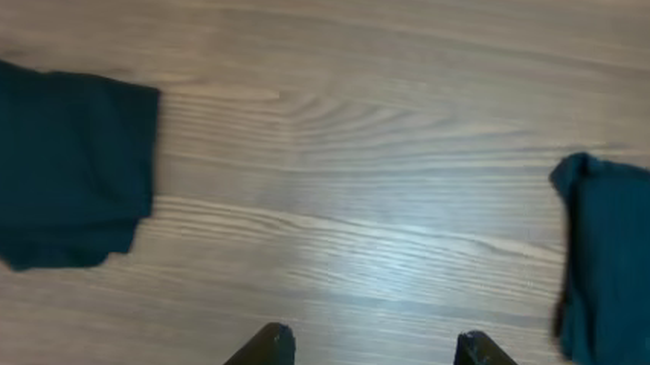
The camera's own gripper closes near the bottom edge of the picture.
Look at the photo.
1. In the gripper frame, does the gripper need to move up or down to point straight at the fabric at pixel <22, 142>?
Down.
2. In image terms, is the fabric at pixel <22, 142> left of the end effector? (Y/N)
Y.
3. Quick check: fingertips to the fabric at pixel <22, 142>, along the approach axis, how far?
12.2 inches.
